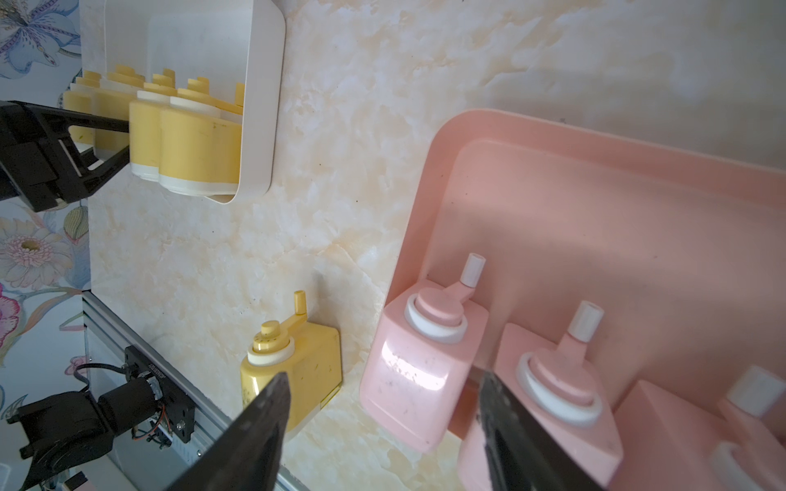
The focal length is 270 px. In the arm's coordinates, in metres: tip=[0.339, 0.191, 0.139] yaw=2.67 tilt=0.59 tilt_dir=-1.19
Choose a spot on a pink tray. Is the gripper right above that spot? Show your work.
Pink tray: pixel (645, 229)
Going straight down, the gripper lands at: (431, 332)
Gap right in the image ≈ 0.102 m
Gap up in the image ≈ 0.049 m
Image right, in the arm's axes = (cos(yaw), sin(yaw)) = (cos(2.67), sin(2.67)) = (-0.891, 0.454)
Image up, in the arm's axes = (-sin(yaw), cos(yaw)) = (-0.454, -0.891)
Move = gap right × image right + gap up × image up = 0.102 × (-0.891, 0.454) + 0.049 × (-0.454, -0.891) = (-0.113, 0.003) m
Target = tip + move = (0.339, 0.191) + (-0.113, 0.003) = (0.226, 0.194) m
Length of the move = √((-0.113)² + 0.003²) = 0.113 m
Lined up (within 0.02 m)? 0.113 ≥ 0.02, so no
